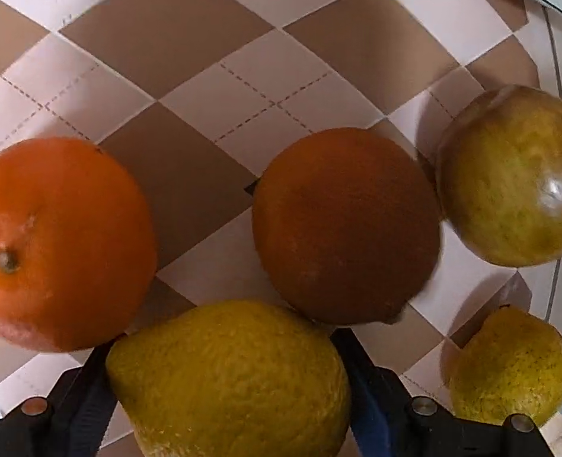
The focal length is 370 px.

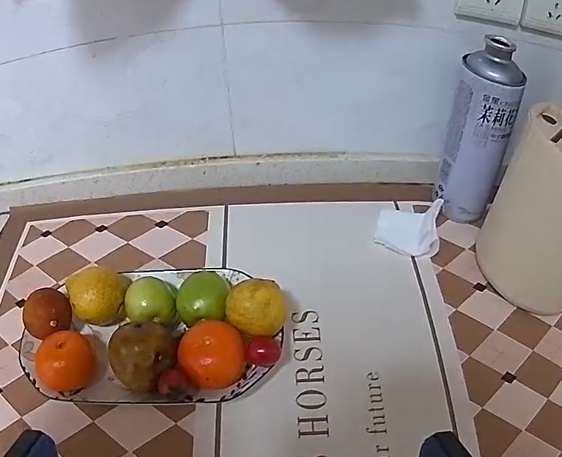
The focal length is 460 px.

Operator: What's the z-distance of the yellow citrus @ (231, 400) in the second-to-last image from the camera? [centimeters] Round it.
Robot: 7
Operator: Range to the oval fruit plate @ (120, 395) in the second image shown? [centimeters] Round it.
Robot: 41
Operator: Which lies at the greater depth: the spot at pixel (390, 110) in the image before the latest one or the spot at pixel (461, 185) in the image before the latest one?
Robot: spot at pixel (390, 110) in the image before the latest one
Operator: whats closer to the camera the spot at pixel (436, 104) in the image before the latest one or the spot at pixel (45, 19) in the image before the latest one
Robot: spot at pixel (45, 19) in the image before the latest one
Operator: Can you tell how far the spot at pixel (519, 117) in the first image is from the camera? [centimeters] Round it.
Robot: 8
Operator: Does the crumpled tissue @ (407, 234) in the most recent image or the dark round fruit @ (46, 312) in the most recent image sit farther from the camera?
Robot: crumpled tissue
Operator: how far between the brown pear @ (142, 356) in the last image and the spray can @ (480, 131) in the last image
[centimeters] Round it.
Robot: 43
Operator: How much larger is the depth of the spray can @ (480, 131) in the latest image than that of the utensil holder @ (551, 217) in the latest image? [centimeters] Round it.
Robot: 8
